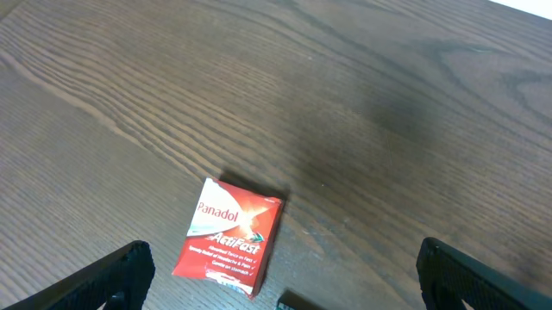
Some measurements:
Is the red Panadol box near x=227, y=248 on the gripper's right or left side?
left
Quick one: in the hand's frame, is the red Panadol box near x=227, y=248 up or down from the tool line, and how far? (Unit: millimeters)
96 down
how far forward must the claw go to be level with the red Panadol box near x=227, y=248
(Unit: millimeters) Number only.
100
